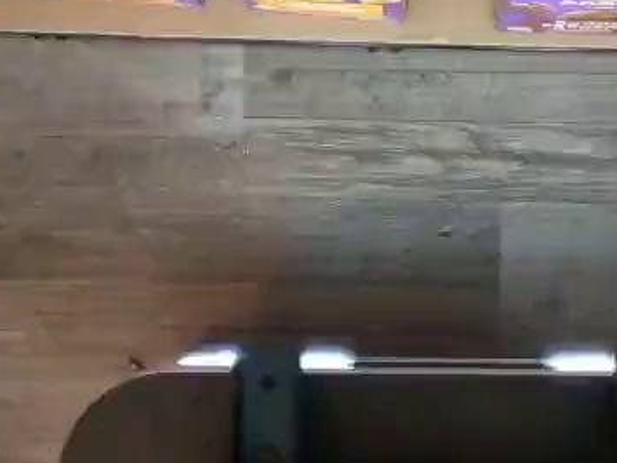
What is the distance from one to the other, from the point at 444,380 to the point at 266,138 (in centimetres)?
41.3

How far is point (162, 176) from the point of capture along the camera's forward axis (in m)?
1.03

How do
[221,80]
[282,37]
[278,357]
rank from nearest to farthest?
[278,357]
[282,37]
[221,80]

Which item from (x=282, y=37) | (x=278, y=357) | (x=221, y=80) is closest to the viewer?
(x=278, y=357)

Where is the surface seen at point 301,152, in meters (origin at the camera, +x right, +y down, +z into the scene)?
(-0.007, -0.076, 1.011)

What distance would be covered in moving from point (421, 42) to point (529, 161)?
0.528 feet

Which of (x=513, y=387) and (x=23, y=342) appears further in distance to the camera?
(x=23, y=342)

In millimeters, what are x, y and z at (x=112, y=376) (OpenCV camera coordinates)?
(-189, 140, 1034)

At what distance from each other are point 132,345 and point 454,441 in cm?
45.2

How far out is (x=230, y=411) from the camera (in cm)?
65.4

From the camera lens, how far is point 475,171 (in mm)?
993

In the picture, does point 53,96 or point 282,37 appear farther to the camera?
point 53,96

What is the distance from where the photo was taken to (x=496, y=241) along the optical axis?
992 mm

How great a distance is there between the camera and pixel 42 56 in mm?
1035

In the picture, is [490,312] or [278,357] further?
[490,312]

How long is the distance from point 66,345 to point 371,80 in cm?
39.0

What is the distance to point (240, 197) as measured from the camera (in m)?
1.02

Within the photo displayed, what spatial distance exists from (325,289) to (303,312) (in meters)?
0.03

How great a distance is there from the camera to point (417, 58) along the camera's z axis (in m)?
1.00

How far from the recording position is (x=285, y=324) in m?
1.02

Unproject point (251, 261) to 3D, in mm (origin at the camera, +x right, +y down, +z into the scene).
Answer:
(-55, 29, 1018)

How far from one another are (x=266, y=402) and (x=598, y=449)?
211 millimetres

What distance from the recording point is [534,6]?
0.79 m
